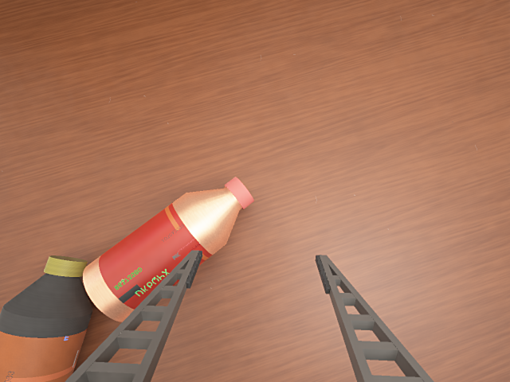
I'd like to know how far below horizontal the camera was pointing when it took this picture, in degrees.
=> 75
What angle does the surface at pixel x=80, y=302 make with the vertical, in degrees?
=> 5
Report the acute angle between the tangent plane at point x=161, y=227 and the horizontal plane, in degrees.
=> 21
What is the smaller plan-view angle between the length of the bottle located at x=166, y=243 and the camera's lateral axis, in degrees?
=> 39
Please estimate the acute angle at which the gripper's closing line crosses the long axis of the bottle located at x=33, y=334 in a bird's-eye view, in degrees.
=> 81
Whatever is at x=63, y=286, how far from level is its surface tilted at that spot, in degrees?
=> 54
